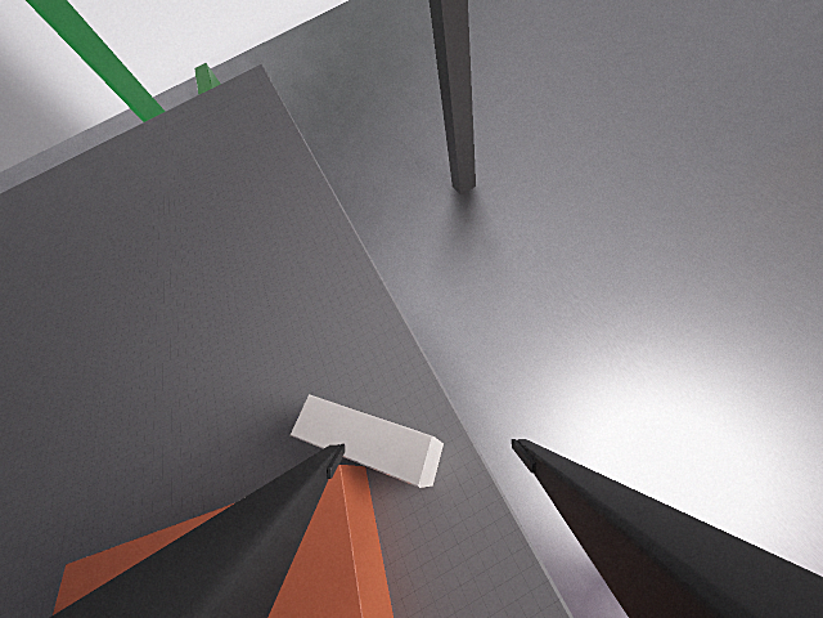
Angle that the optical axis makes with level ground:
58 deg
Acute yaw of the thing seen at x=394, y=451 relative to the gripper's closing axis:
20 deg
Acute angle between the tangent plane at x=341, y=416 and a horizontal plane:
0 deg
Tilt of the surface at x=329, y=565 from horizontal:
0 deg
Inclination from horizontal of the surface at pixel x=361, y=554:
90 deg
